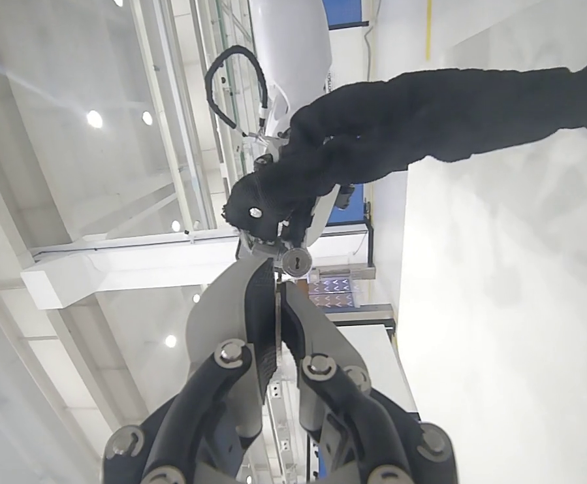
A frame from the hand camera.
Input: I'd like the distance from the camera to the floppy lock at (296, 262).
Options: 0.28 metres | 0.19 metres
Output: 0.19 metres
Input: How far off is the point at (78, 43) from whoever took this picture?
Options: 11.89 metres | 6.90 metres | 20.50 metres | 4.00 metres
Output: 4.00 metres
Input: How much distance separates the camera from the point at (225, 143)?
Options: 3.53 metres | 9.33 metres | 15.17 metres | 5.73 metres
Output: 5.73 metres
Input: I'm trying to figure out if the point at (463, 375) or the point at (173, 154) is closer to the camera. Which?
Options: the point at (463, 375) | the point at (173, 154)
Output: the point at (463, 375)
Input: distance from the point at (78, 43) to the floppy lock at (296, 262)?
Options: 5.37 metres | 8.91 metres
Output: 5.37 metres
Input: For this image, determine the depth of the point at (364, 0).
Options: 4.03 metres | 38.09 metres | 18.02 metres | 8.52 metres
Output: 4.03 metres
